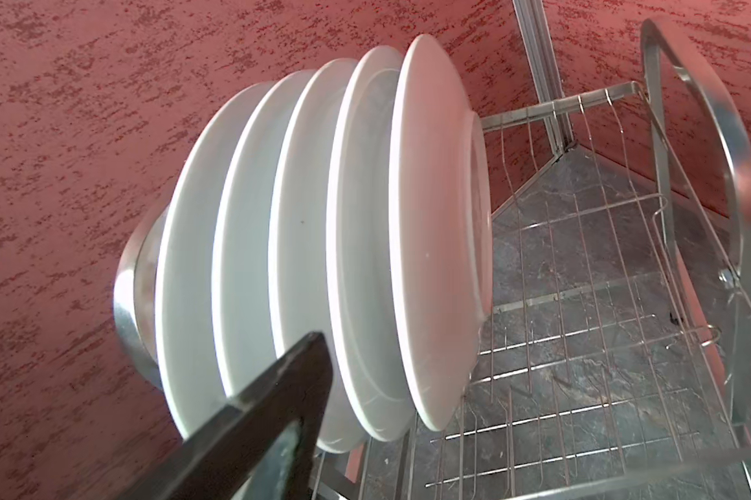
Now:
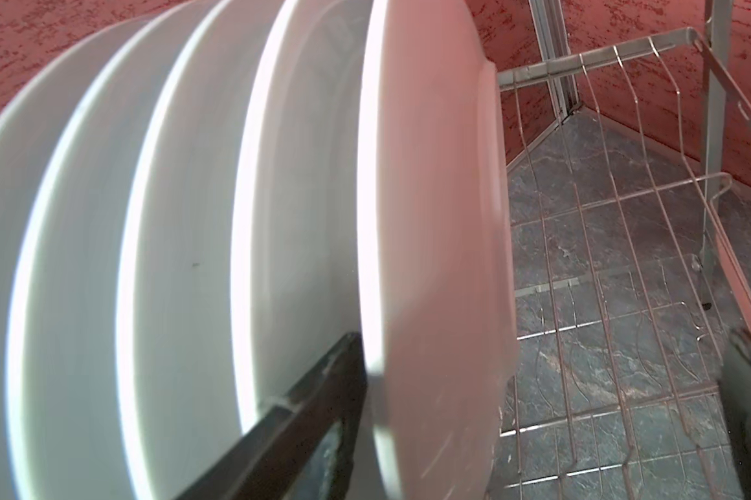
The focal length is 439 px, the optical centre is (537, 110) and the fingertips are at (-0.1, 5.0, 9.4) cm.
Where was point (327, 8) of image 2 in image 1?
[371, 78]
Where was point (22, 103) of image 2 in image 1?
[209, 142]
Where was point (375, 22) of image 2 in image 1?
[400, 90]
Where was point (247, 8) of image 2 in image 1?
[328, 79]
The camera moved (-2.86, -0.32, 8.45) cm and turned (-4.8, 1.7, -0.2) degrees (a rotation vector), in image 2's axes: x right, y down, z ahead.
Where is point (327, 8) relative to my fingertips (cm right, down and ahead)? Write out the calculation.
Same point in image 1: (371, 78)
Lens distortion: small, but non-square pixels can throw off triangulation
Depth by eye ≈ 11.8 cm
Right of the camera = (x − centre x) × depth / focal length = (327 − 537) × 11.8 / 439 = -5.6 cm
Down from the camera = (y − centre y) × depth / focal length = (8 − 110) × 11.8 / 439 = -2.7 cm
From the fingertips = (right, down, depth) − fingertips = (-5.6, -2.7, 11.8) − (-0.1, 5.0, 9.4) = (-5.5, -7.7, 2.4) cm
Is that point where the fingertips would close? no
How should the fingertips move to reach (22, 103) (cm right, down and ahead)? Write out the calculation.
Same point in image 1: (209, 142)
Lens distortion: small
Corrected for the turn = (209, 142) rotated by (4.8, -1.7, 0.2) degrees = (189, 104)
Parallax in x = 189 − 22 = 167 px
Pixels from centre = 189 − 537 = -348 px
Depth = (focal length × move right − pixels from centre × move ahead) / parallax = (439 × (-2.86) − (-348) × 8.45) / 167 = (-1255.54 − (-2940.6)) / 167 = 1685.06 / 167 = 10.1 cm
Right of the camera = (x − centre x) × depth / focal length = (22 − 537) × 10.1 / 439 = -11.8 cm
Down from the camera = (y − centre y) × depth / focal length = (103 − 110) × 10.1 / 439 = -0.2 cm
From the fingertips = (right, down, depth) − fingertips = (-11.8, -0.2, 10.1) − (-0.1, 5.0, 9.4) = (-11.7, -5.2, 0.7) cm
Is that point where the fingertips would close? no
